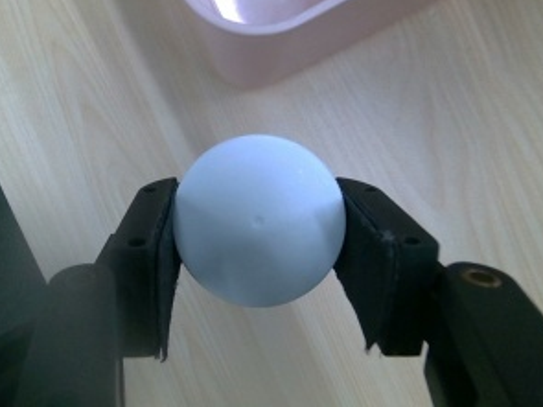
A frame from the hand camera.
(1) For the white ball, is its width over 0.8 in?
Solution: Yes
